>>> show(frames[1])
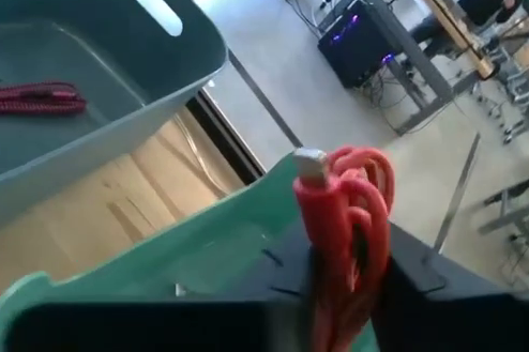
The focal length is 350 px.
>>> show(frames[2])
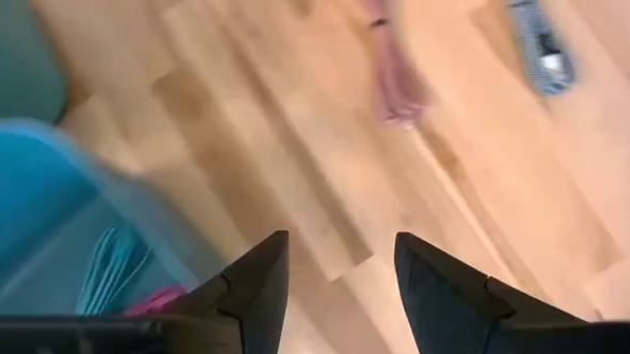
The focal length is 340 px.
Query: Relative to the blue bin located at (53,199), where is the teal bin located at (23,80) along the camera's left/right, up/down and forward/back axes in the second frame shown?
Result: 0.057 meters left, 0.102 meters up, 0.039 meters forward
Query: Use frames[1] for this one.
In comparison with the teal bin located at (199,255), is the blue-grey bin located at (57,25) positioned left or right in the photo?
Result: left
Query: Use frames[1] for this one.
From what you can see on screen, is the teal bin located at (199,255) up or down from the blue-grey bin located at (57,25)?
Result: down
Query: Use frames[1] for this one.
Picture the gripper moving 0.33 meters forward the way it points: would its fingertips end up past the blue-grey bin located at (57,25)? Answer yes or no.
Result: yes
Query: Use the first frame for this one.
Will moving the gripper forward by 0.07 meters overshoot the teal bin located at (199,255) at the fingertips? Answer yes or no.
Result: no
